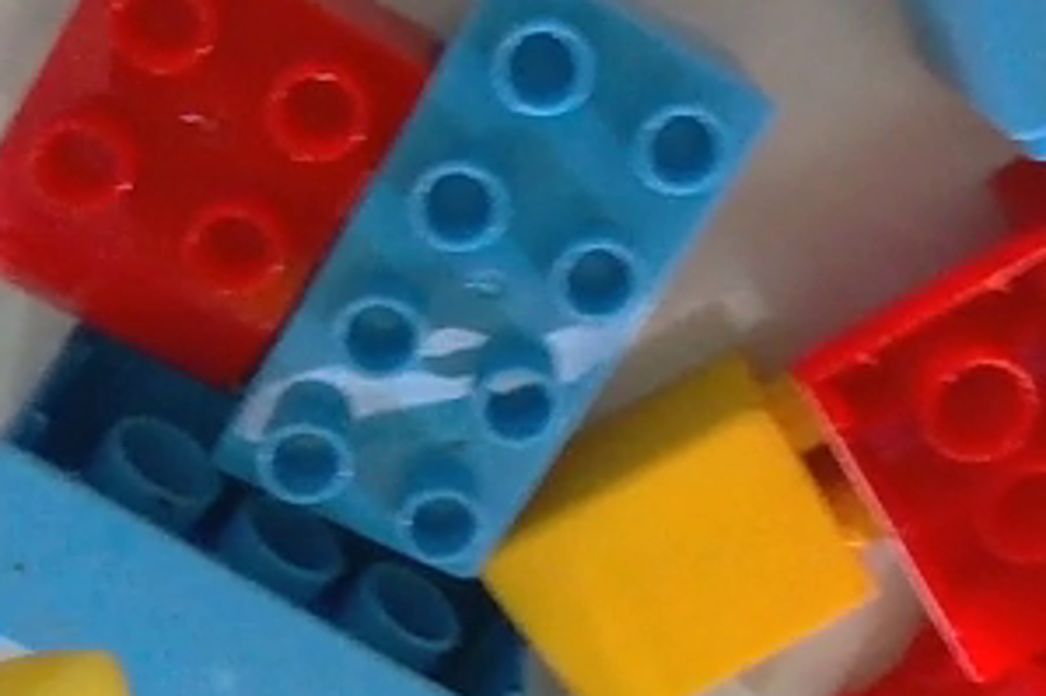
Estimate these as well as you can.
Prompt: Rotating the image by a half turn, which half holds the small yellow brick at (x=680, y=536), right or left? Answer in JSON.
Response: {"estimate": "left"}

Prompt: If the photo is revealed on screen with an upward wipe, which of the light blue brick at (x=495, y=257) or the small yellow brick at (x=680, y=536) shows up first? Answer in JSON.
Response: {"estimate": "the small yellow brick"}

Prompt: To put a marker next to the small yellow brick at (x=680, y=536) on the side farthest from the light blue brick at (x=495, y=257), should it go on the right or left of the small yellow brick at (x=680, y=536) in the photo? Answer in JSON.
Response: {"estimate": "right"}

